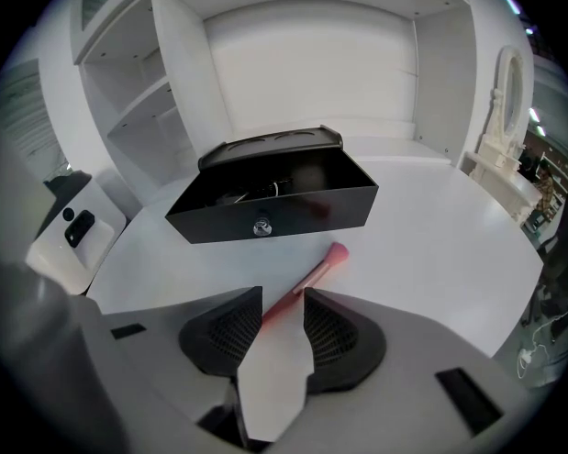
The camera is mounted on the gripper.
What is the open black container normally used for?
Storing small items
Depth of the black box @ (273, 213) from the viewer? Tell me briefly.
I'd say 13.8 cm.
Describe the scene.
A gripper reaches over a white table towards a pink brush. Behind it is an open black box with a few things inside, and white shelving stands at the back. A white device is on the left, and a white ornate piece with an oval frame is on the right.
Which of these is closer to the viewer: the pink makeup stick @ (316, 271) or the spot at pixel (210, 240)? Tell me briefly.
The pink makeup stick @ (316, 271) is nearer the lens.
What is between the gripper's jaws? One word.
Brush
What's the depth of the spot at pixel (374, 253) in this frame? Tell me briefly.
About 13.1 cm from the camera.
